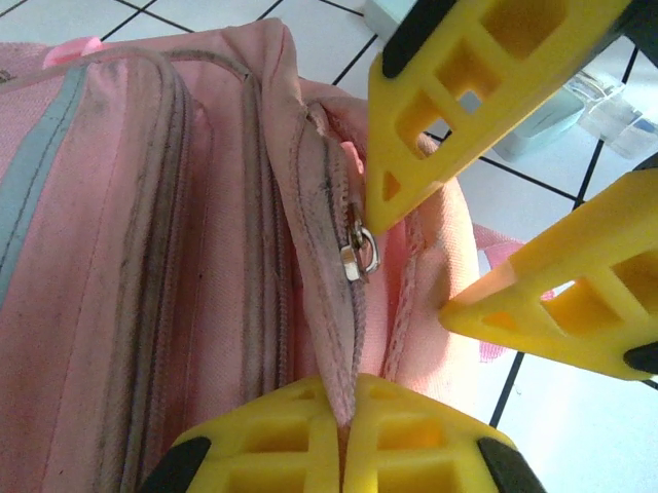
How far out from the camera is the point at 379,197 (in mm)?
87

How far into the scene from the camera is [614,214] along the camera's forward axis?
0.224 feet

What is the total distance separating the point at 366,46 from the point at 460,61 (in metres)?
0.310

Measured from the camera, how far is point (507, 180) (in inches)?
11.16

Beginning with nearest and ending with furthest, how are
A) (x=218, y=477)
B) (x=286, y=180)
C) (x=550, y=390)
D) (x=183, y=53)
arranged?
(x=218, y=477), (x=286, y=180), (x=183, y=53), (x=550, y=390)

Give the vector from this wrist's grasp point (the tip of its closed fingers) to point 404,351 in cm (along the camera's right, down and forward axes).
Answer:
(1.7, -0.9, 0.4)

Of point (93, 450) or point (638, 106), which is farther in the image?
point (638, 106)

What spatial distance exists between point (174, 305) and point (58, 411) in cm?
3.9

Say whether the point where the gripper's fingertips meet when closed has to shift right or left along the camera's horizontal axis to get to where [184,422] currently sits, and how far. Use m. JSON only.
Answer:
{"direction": "left", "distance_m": 0.036}

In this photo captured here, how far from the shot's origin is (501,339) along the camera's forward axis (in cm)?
8.4

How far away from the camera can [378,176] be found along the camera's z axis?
0.086m

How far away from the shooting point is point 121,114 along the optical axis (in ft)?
0.469

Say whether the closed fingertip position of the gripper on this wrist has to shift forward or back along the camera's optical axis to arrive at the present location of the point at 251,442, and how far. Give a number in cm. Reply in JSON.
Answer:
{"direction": "back", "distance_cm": 2.3}

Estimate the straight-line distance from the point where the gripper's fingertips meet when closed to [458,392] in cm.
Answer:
3.1

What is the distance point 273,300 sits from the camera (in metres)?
0.105

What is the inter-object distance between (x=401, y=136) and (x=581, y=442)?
21.0 centimetres

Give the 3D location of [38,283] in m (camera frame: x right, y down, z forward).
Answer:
(-0.087, 0.011, 0.122)

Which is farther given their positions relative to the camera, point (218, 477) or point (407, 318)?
point (407, 318)

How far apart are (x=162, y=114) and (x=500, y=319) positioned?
11.7 cm

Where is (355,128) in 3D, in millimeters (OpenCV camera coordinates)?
(8, -34, 115)

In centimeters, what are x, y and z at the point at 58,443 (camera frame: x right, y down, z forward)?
(-6.5, 4.7, 9.8)

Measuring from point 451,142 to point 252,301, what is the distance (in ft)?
0.203

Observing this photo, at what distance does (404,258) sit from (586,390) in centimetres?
18.0

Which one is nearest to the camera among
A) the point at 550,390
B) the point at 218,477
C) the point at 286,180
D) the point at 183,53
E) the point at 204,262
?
the point at 218,477

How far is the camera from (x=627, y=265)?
0.236 feet

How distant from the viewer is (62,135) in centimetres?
14.6

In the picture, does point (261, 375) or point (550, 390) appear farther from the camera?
point (550, 390)
